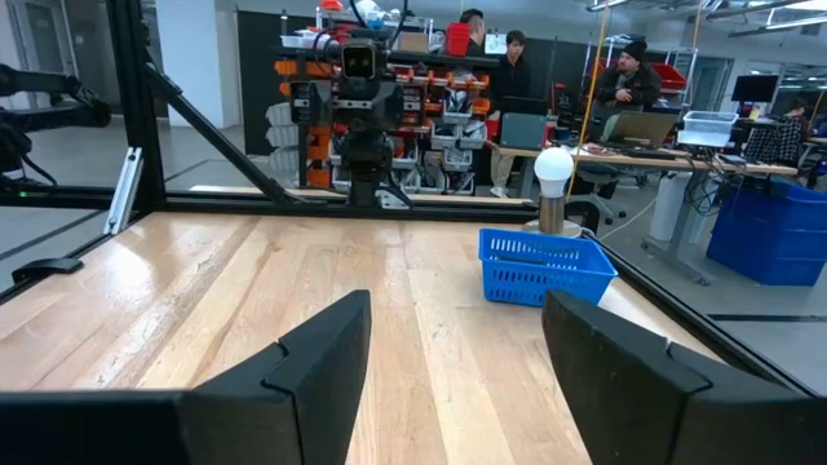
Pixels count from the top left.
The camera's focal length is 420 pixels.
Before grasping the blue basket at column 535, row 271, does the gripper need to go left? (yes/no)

no

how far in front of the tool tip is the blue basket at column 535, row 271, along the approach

33.0 centimeters

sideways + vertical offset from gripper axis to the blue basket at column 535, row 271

right: 12.6 centimeters, down: 14.7 centimeters

